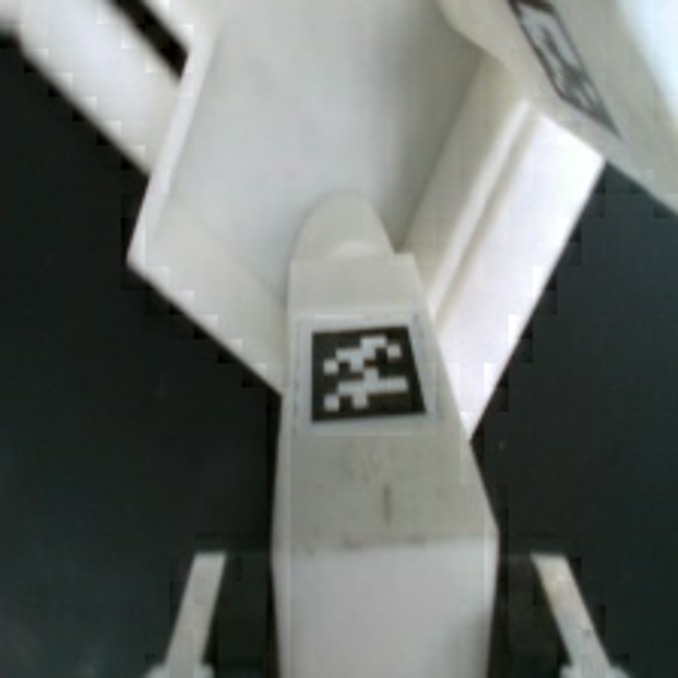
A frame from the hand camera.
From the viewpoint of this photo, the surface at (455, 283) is 13 cm away.
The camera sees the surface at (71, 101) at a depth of 13 cm.
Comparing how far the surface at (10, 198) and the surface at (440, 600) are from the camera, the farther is the surface at (10, 198).
